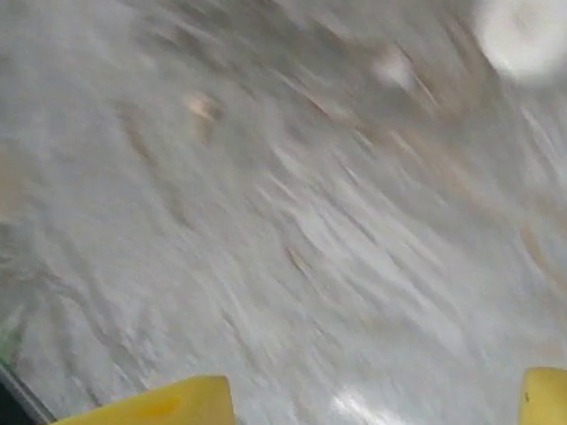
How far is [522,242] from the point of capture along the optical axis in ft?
0.832

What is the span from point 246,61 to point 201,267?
127 millimetres

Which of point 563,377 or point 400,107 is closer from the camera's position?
point 563,377

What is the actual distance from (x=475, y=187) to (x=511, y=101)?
0.042 meters

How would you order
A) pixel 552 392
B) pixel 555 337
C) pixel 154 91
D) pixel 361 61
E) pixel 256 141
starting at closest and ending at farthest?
1. pixel 552 392
2. pixel 555 337
3. pixel 361 61
4. pixel 256 141
5. pixel 154 91

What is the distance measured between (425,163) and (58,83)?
341mm

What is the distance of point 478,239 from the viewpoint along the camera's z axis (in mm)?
267

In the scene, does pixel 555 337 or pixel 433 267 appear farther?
pixel 433 267

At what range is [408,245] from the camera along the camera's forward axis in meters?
0.290

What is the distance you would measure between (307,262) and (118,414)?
9.77 inches

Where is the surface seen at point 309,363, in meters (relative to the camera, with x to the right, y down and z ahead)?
(0.014, 0.077, 0.322)

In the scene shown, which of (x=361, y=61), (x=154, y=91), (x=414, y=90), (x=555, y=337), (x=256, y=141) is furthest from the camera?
(x=154, y=91)

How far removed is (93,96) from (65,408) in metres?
0.222

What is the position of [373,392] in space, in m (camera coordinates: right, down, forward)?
(0.043, 0.086, 0.295)

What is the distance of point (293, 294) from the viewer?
0.333 meters

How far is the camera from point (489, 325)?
260mm

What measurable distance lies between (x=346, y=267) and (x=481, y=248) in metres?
0.073

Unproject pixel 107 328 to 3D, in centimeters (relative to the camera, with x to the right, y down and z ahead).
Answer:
(-11.5, 7.6, 43.2)

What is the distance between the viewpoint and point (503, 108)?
10.44 inches

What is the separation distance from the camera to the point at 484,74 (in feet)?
0.895

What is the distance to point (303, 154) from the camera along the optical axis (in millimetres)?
339

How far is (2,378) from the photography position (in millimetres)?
507

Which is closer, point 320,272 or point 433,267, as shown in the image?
point 433,267
